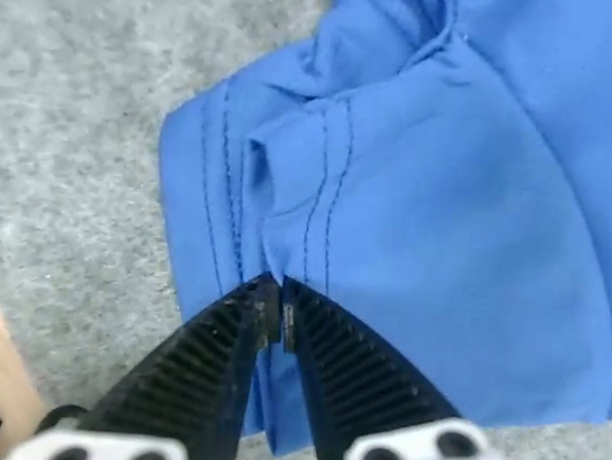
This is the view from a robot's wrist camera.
The distance from the camera to the blue shirt @ <455, 243> comes out to 12.7 cm.
Relative to the camera, the point at <420, 347> sits at a depth of 13.8 cm.
The z-distance from the camera to the point at <364, 27> is 10.2 cm.
Of the point at <86, 110> and the point at <160, 307>, the one nearer the lens is the point at <86, 110>.
As the crow flies, the point at <270, 41> to the blue shirt @ <455, 243> is 6.8 cm.
